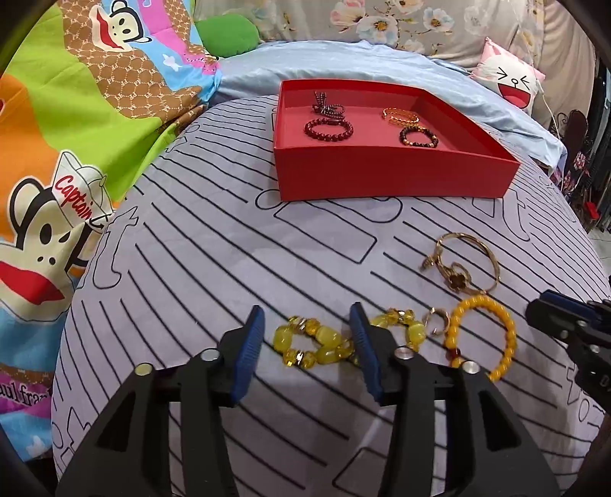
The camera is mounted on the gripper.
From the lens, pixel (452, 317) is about 0.12 m away.
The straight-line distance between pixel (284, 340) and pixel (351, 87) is 0.36 m.
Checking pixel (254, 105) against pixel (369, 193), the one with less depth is pixel (369, 193).
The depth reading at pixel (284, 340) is 0.12 m.
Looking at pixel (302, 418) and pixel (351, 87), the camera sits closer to pixel (302, 418).
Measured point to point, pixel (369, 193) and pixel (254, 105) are 0.30 m apart.
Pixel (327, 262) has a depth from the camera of 0.15 m.
